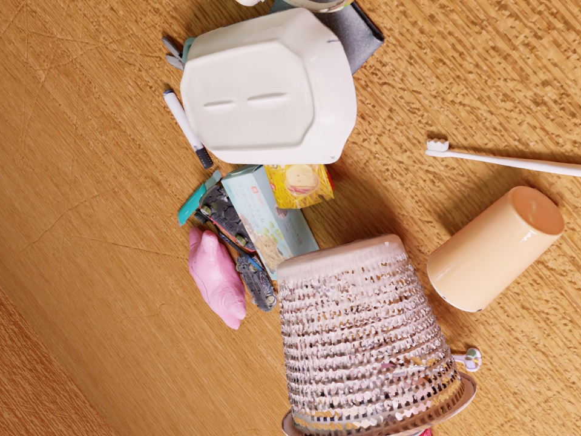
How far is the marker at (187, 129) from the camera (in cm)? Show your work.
Edges: (166, 90), (209, 168)
Real span across the view ≈ 13.4 cm
Apparent span = √((209 − 166)² + (168 − 90)²) = 89 px
Focal length ≈ 560 px
Depth = focal length × real span / apparent span = 560 × 13.4 / 89 = 84.3 cm
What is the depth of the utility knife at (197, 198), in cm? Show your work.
Edges: (219, 170), (178, 222)
Real span across the view ≈ 10.9 cm
Apparent span = √((219 − 178)² + (222 − 170)²) = 66 px
Depth = focal length × real span / apparent span = 560 × 10.9 / 66 = 92.5 cm
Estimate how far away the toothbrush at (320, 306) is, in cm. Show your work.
Edges: (279, 307), (363, 307)
Real span across the view ≈ 12.7 cm
Apparent span = 363 − 279 = 84 px
Depth = focal length × real span / apparent span = 560 × 12.7 / 84 = 84.7 cm
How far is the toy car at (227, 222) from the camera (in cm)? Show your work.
Edges: (210, 187), (250, 252)
Real span across the view ≈ 11.5 cm
Apparent span = √((250 − 210)² + (252 − 187)²) = 76 px
Depth = focal length × real span / apparent span = 560 × 11.5 / 76 = 84.7 cm
